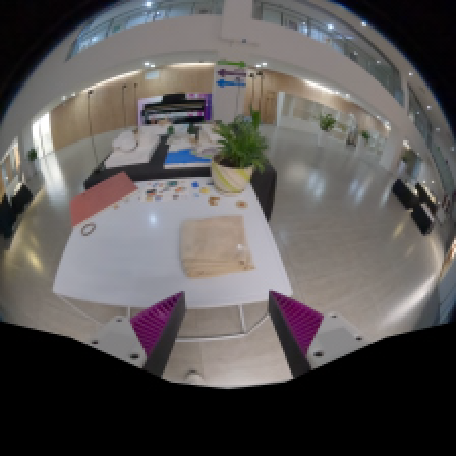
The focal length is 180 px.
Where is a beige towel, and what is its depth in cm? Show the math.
Pixel: (216, 245)
Edges: (182, 250), (245, 243)
Span in the image = sqrt((245 - 182)^2 + (250 - 243)^2) = 63 px
Real span ≈ 19.9 cm
Distance = focal length * real span / span in the image = 180 * 19.9 / 63 = 56.9 cm
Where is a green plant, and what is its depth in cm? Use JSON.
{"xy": [243, 145], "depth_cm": 61.0}
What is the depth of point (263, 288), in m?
0.483
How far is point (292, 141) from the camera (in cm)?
423.3
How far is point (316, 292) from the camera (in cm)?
135.1
